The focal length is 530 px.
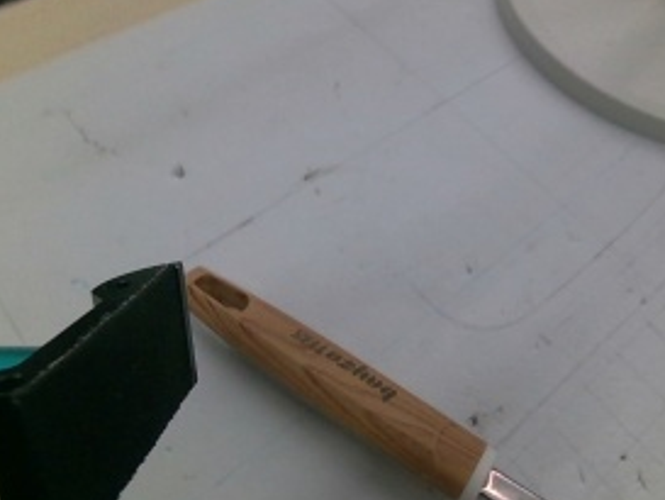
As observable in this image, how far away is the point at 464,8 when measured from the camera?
284mm

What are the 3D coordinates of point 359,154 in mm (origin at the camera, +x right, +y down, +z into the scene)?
(12, -41, 231)

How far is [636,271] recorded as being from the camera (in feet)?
0.66

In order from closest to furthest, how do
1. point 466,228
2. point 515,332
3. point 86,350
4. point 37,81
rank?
point 86,350 → point 515,332 → point 466,228 → point 37,81

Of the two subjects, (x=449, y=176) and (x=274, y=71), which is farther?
(x=274, y=71)

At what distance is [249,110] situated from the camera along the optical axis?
24.4 cm

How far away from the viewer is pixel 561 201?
219 mm

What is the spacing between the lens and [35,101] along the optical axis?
246 mm

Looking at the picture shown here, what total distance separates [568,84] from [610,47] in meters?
0.03

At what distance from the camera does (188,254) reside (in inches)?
8.14

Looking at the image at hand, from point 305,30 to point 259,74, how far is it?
39 millimetres

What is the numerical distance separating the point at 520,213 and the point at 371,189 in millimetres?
64

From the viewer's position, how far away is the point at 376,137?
0.24 m

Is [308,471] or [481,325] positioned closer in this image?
[308,471]

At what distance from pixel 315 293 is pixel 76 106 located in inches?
5.51

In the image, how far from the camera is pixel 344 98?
0.25m

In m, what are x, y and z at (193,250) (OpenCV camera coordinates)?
(-0.052, 0.000, 0.208)

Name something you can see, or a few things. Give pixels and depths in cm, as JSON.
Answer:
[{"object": "wooden handle", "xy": [339, 389], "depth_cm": 16.2}]
